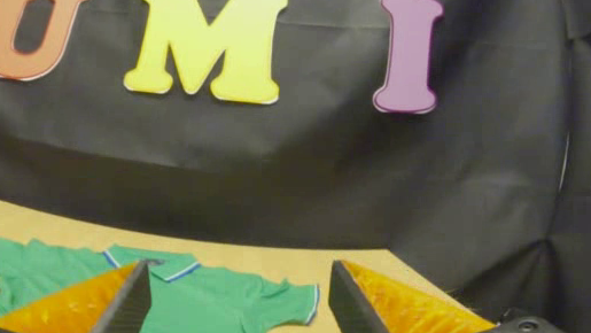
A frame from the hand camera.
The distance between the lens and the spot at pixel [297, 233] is 0.828m.
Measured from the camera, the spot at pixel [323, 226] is 0.831m away.
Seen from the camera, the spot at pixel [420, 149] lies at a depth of 0.795m.
